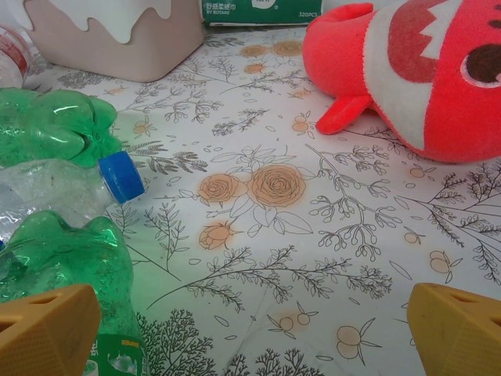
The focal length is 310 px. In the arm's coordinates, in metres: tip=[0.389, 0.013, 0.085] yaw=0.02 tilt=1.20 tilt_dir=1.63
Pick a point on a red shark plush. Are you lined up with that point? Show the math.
Red shark plush: pixel (418, 62)
Spot straight below the gripper: (266, 359)
Error right in the picture ≈ 0.097 m
Error up in the picture ≈ 0.135 m
Picture right, in the arm's axes = (cos(yaw), sin(yaw)) = (cos(0.02), sin(0.02)) = (1.000, 0.020)
Picture up, in the arm's axes = (-sin(yaw), cos(yaw)) = (-0.020, 1.000)
Move = error right × picture right + error up × picture up = 0.097 × (1.000, 0.020) + 0.135 × (-0.020, 1.000) = (0.094, 0.137) m
Goal = tip + move = (0.389, 0.013) + (0.094, 0.137) = (0.483, 0.150) m
Length of the move = √(0.094² + 0.137²) = 0.166 m
Lined up (within 0.02 m)? 0.166 ≥ 0.02, so no
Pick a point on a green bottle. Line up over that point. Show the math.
Green bottle: pixel (61, 124)
Spot straight below the gripper: (266, 359)
Error right in the picture ≈ -0.126 m
Error up in the picture ≈ 0.127 m
Picture right, in the arm's axes = (cos(yaw), sin(yaw)) = (cos(0.02), sin(0.02)) = (1.000, 0.020)
Picture up, in the arm's axes = (-sin(yaw), cos(yaw)) = (-0.020, 1.000)
Move = error right × picture right + error up × picture up = -0.126 × (1.000, 0.020) + 0.127 × (-0.020, 1.000) = (-0.129, 0.124) m
Goal = tip + move = (0.389, 0.013) + (-0.129, 0.124) = (0.260, 0.137) m
Length of the move = √((-0.129)² + 0.124²) = 0.179 m
Lined up before moving (within 0.02 m)? 0.179 ≥ 0.02, so no
